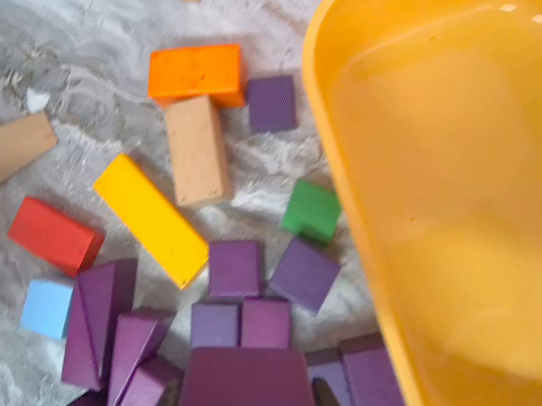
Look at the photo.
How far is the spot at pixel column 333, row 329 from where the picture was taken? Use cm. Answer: It's 23.4 centimeters away.
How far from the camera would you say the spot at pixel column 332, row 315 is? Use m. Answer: Approximately 0.235 meters.
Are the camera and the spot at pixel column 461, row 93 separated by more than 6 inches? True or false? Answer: true
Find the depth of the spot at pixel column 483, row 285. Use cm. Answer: It's about 22.4 centimeters away.
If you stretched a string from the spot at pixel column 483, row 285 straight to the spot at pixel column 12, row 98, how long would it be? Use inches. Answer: I get 13.5 inches.
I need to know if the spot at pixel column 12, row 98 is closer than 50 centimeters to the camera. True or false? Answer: true
